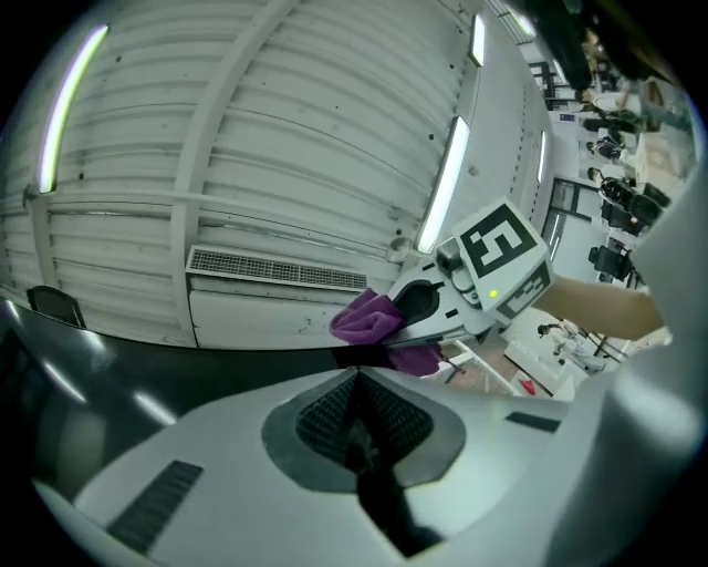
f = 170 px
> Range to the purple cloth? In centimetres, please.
Depth: 16.4 cm.
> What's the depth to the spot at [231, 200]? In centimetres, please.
The depth is 73.5 cm.
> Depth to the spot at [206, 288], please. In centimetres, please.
It's about 84.7 cm away.
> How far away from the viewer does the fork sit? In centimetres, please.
I don't see the fork anywhere in the frame.
